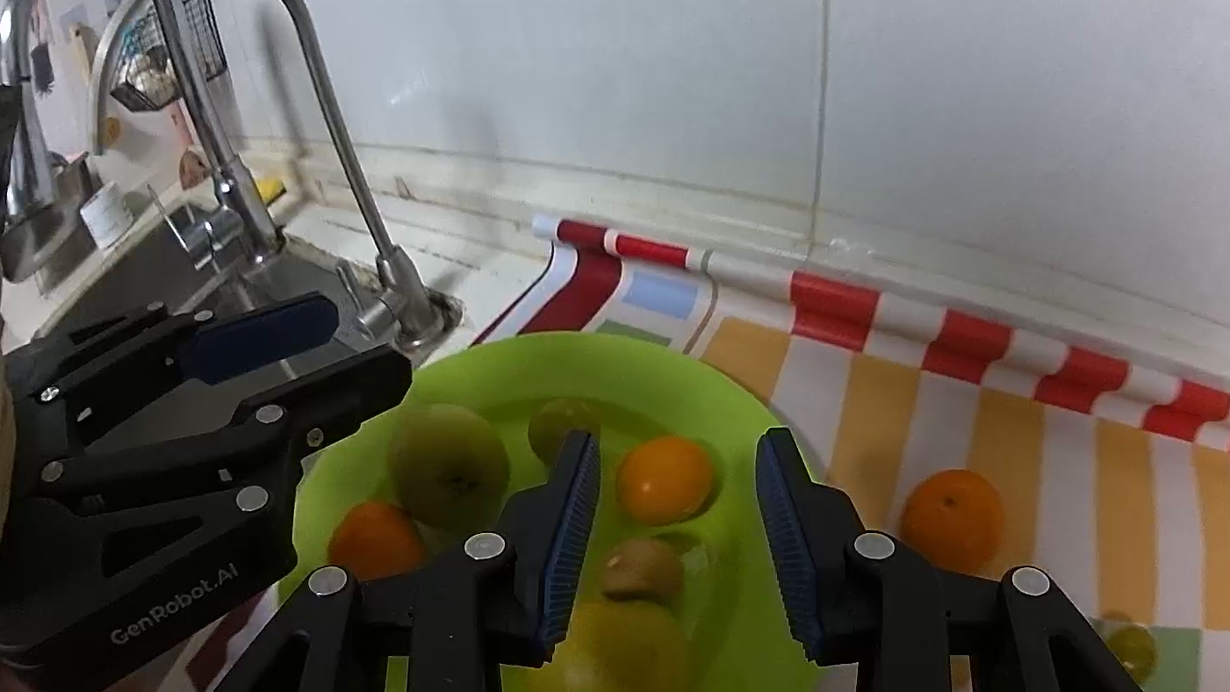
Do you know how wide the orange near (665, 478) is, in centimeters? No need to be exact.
4 cm
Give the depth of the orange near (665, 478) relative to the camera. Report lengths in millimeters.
184 mm
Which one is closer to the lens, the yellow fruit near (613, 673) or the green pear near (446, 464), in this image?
The yellow fruit
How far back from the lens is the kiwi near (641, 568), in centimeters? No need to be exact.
16 cm
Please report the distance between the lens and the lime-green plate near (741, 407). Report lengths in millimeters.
221 mm
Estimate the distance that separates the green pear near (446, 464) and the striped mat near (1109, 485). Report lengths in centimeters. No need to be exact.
29 cm
